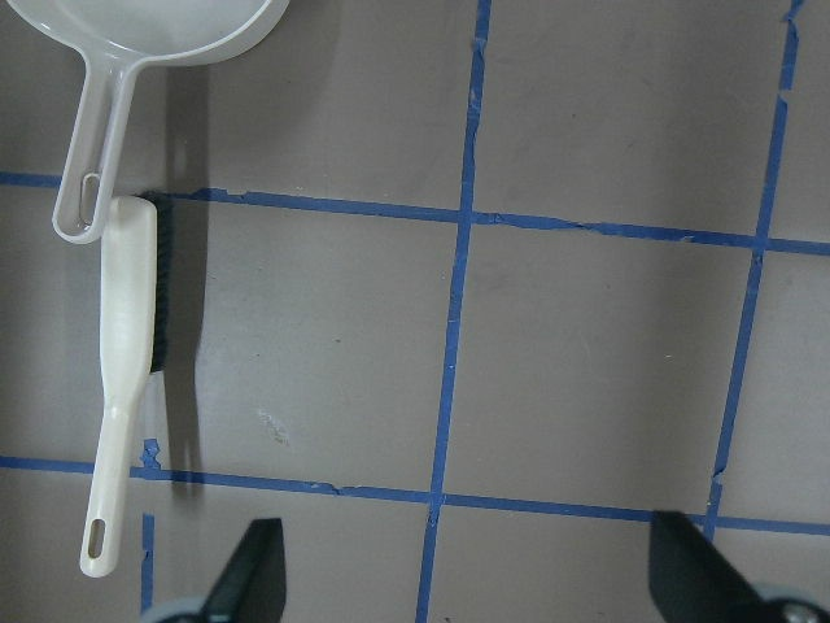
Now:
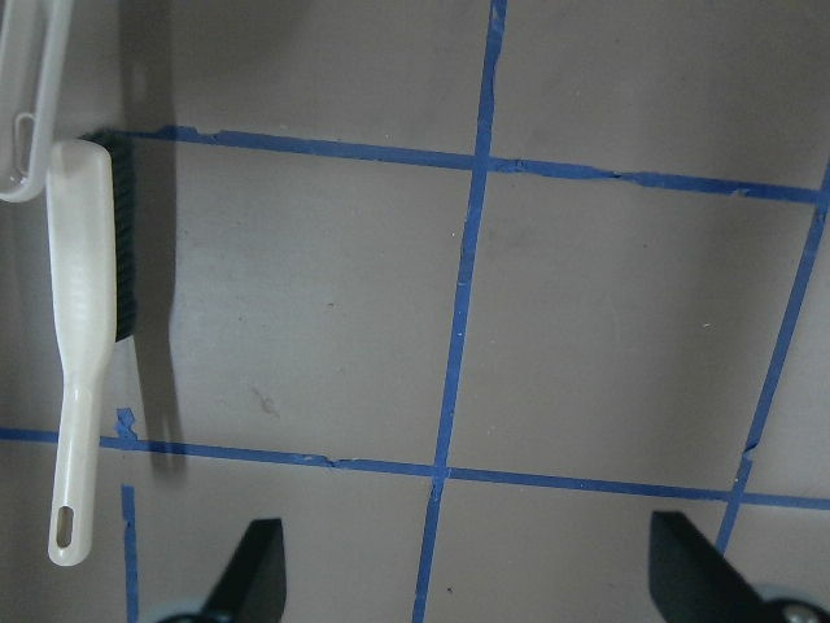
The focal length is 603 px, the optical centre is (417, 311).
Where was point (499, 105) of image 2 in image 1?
[479, 170]
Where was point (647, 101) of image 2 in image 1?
[602, 165]
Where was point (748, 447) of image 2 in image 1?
[717, 471]
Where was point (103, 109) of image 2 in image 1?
[148, 176]
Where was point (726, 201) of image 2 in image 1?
[676, 247]
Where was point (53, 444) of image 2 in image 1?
[87, 473]
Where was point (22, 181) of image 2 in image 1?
[86, 227]
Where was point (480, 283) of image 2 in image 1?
[468, 320]
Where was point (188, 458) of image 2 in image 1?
[206, 487]
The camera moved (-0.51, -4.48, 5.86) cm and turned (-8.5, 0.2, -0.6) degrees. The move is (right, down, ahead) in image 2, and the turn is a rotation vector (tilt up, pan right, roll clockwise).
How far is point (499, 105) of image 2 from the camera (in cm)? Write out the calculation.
Same point in image 1: (479, 170)
Lens distortion: small
With the camera's turn undone = (479, 170) rotated by (8.5, -0.2, 0.6) degrees = (482, 72)
Disparity in y = 72 − 105 = -33 px
Pixels from centre = 72 − 311 = -239 px
Depth = (focal length × move down − pixels from centre × move ahead) ÷ disparity = (603 × (-4.48) − (-239) × 5.86) ÷ (-33) = (-2701.44 − (-1400.54)) ÷ (-33) = -1300.9 ÷ (-33) = 39.4 cm
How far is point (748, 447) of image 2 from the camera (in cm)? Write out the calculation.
Same point in image 1: (717, 471)
Lens distortion: small
With the camera's turn undone = (717, 471) rotated by (8.5, -0.2, 0.6) degrees = (705, 381)
Disparity in y = 381 − 447 = -66 px
Pixels from centre = 381 − 311 = 70 px
Depth = (focal length × move down − pixels from centre × move ahead) ÷ disparity = (603 × (-4.48) − 70 × 5.86) ÷ (-66) = (-2701.44 − 410.2) ÷ (-66) = -3111.64 ÷ (-66) = 47.1 cm
